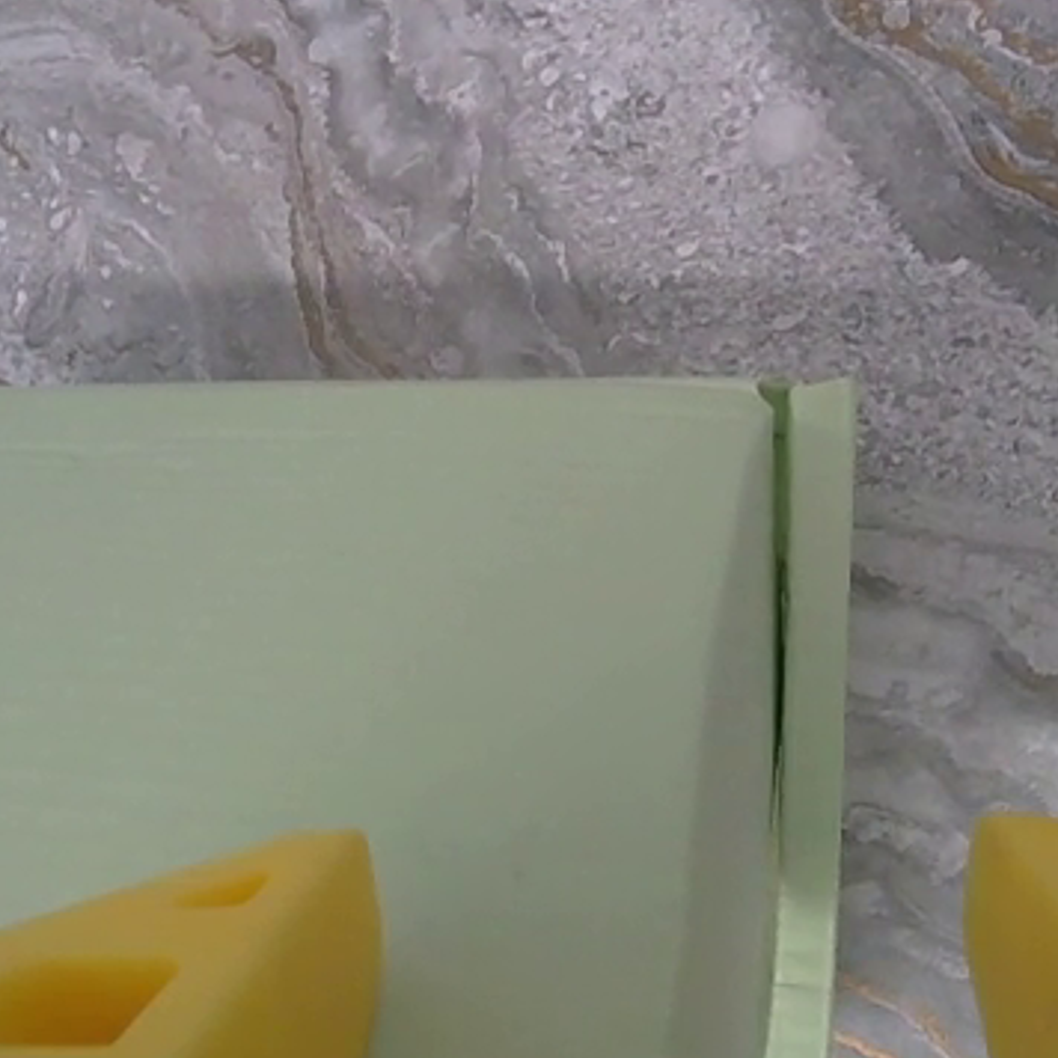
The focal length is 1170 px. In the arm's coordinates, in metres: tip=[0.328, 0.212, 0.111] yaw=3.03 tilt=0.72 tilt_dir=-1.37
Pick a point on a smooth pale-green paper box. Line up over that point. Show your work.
Smooth pale-green paper box: pixel (54, 646)
Spot straight below the gripper: (828, 799)
Gap right in the image: about -0.072 m
Gap up in the image: about 0.021 m
Image right, in the arm's axes = (cos(yaw), sin(yaw)) = (cos(3.03), sin(3.03)) = (-0.994, 0.111)
Image up, in the arm's axes = (-sin(yaw), cos(yaw)) = (-0.111, -0.994)
Move = gap right * image right + gap up * image up = -0.072 * (-0.994, 0.111) + 0.021 * (-0.111, -0.994) = (0.069, -0.029) m
New position = tip + move = (0.328, 0.212) + (0.069, -0.029) = (0.397, 0.183) m
Distance to move = sqrt(0.069^2 + (-0.029)^2) = 0.075 m
Already lined up (within 0.02 m)? 0.075 >= 0.02, so no
